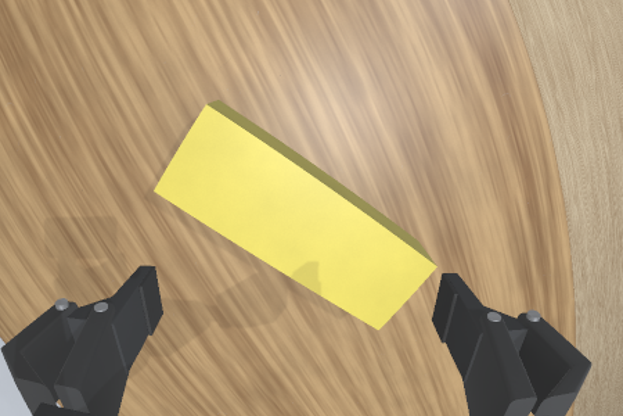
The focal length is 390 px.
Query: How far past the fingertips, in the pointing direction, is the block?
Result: 8.3 cm along the approach axis.
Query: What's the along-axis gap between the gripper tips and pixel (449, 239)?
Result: About 12.7 cm.
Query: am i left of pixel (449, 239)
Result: yes
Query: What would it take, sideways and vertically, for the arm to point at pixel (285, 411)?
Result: The move is 1.1 cm left and 20.3 cm down.
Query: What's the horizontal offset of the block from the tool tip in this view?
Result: Should be 0.3 cm left.
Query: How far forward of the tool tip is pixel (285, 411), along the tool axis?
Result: Close to 11.8 cm.
